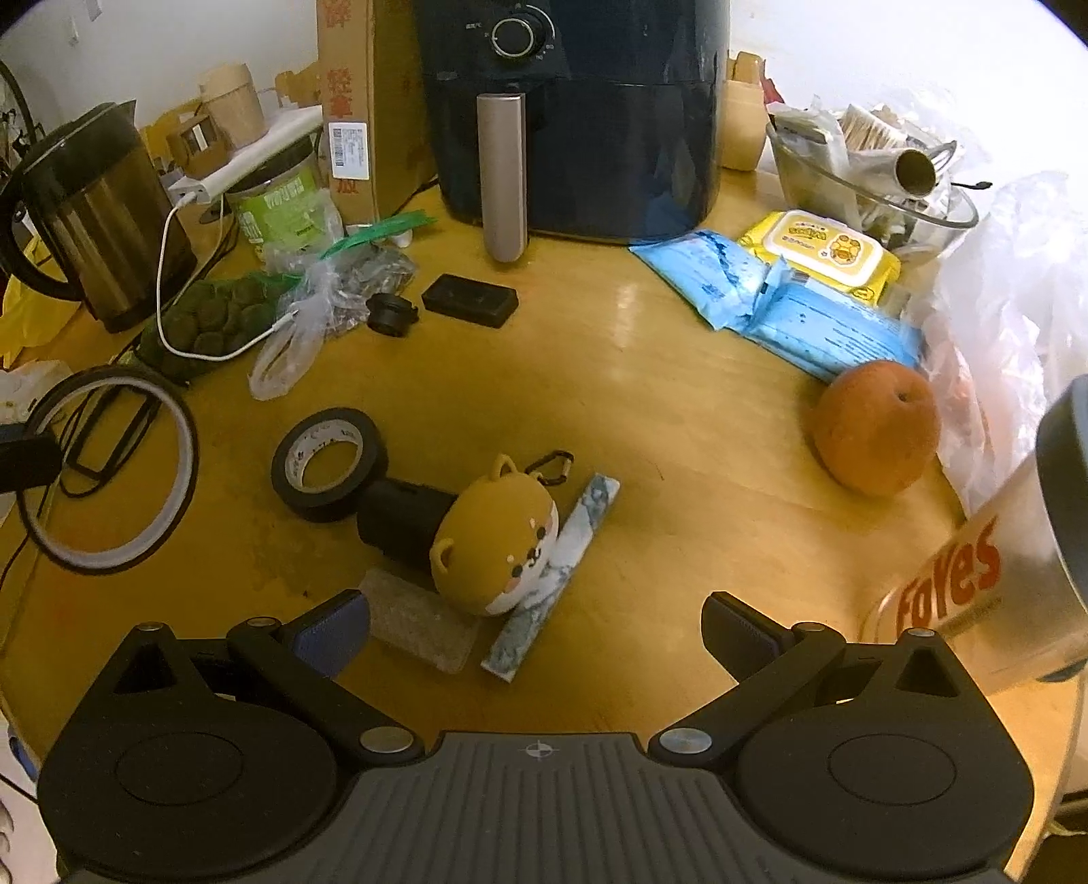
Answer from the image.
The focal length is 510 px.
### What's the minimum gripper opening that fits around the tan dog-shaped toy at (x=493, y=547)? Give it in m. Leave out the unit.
0.051

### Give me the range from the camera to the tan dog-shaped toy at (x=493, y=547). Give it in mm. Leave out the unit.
214

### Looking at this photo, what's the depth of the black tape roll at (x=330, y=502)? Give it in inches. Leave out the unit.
10.6

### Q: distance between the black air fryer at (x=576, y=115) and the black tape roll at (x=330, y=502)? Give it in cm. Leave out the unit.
31.4

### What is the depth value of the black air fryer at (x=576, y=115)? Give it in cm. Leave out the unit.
30.4

